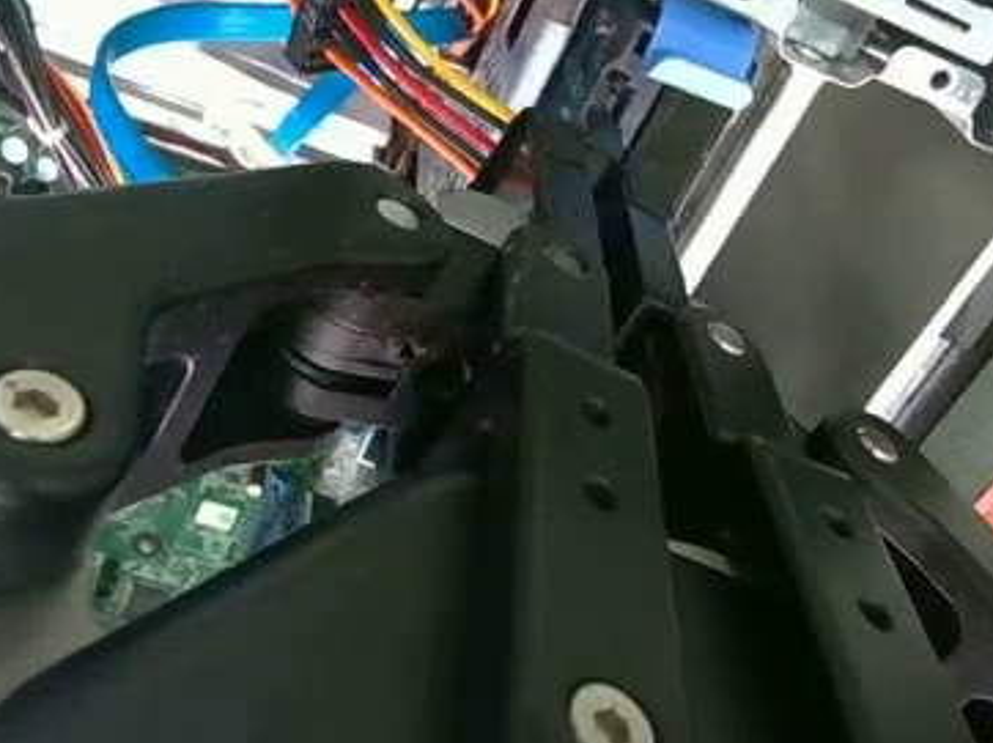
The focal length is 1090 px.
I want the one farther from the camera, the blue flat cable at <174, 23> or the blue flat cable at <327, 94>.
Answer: The blue flat cable at <327, 94>
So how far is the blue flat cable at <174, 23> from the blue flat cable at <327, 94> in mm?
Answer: 70 millimetres
